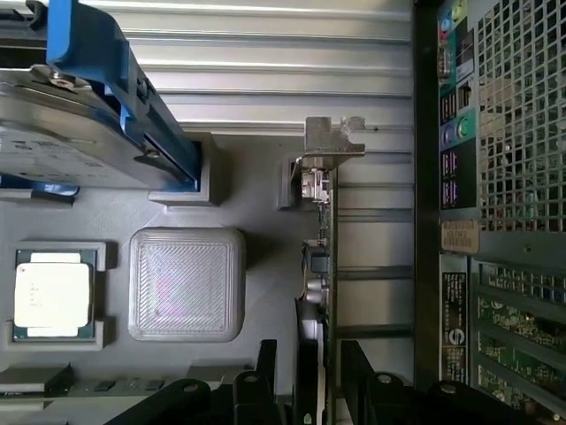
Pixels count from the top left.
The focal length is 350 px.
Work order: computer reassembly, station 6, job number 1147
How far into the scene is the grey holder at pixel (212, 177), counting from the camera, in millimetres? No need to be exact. 199 millimeters.
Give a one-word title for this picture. Hardware
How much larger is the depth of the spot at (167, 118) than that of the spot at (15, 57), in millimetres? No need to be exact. 55 millimeters.
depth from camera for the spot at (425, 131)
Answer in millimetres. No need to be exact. 222 millimeters.
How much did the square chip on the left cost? Can't tell from the photo.
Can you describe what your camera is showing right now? Your black gripper is at a thin circuit card with a metal bracket, above a grey fixture holding a processor chip and a part with a blue frame, with an open computer case on the right.
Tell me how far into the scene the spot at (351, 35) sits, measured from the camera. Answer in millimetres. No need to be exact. 244 millimeters.
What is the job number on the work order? The job number is 1147.
